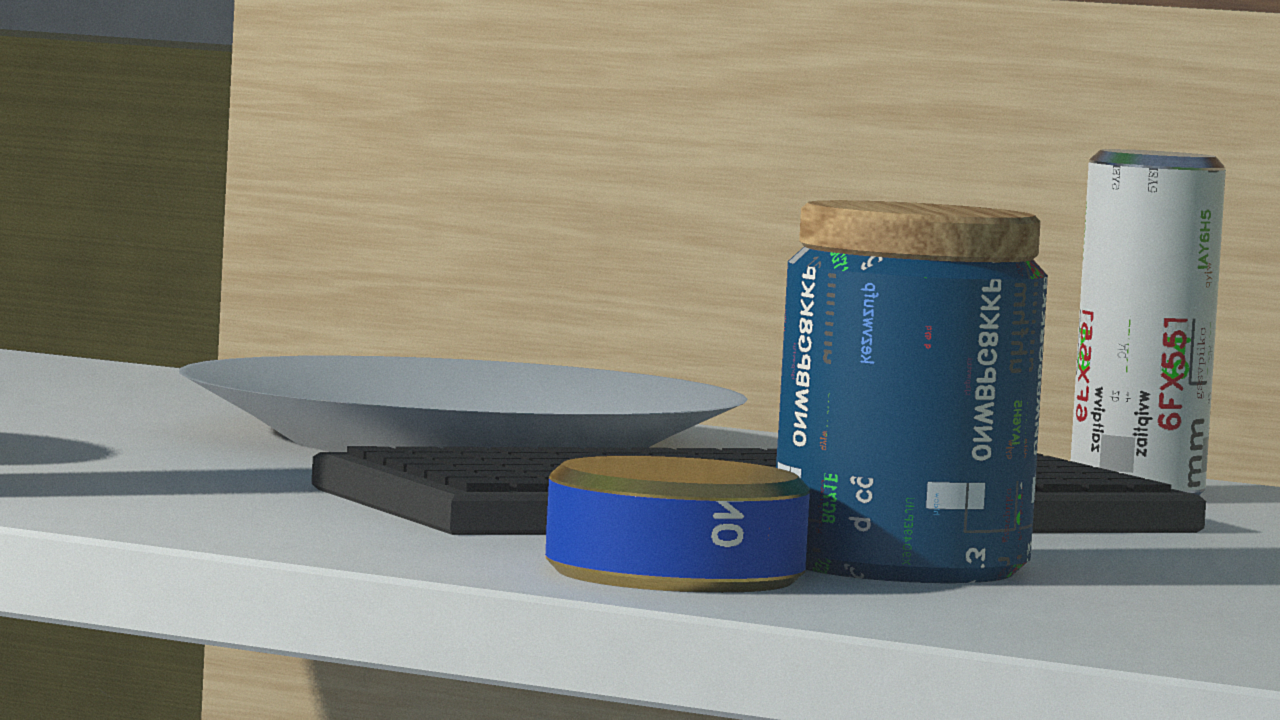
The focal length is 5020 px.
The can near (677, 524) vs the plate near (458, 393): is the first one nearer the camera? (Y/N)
Y.

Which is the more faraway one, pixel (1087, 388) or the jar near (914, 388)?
pixel (1087, 388)

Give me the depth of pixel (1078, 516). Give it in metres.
1.82

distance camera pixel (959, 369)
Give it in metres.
1.65

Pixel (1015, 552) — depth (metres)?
1.67

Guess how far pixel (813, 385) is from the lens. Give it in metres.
1.66

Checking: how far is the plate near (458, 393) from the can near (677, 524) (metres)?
0.51

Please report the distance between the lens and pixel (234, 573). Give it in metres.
1.63

